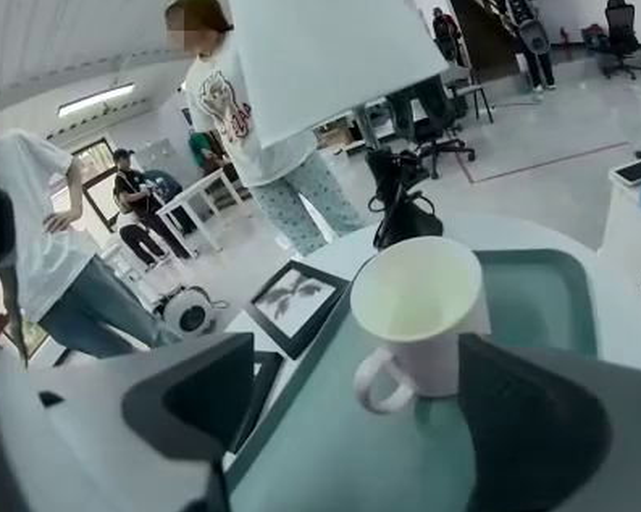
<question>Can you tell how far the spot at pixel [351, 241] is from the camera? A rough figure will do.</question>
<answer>The camera is 39 cm from the spot at pixel [351, 241].</answer>
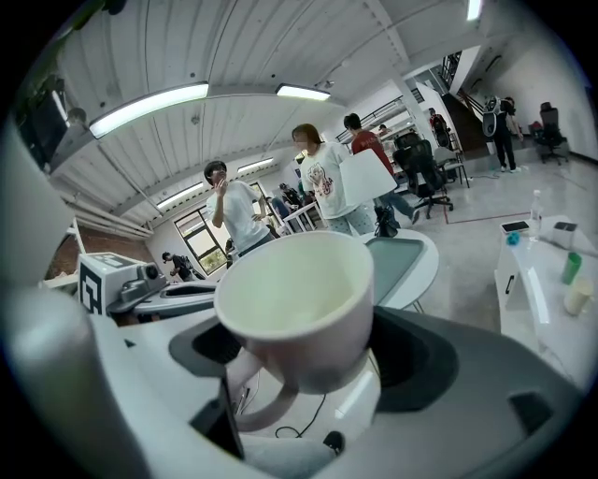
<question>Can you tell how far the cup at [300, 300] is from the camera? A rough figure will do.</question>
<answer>The camera is 12 cm from the cup at [300, 300].</answer>
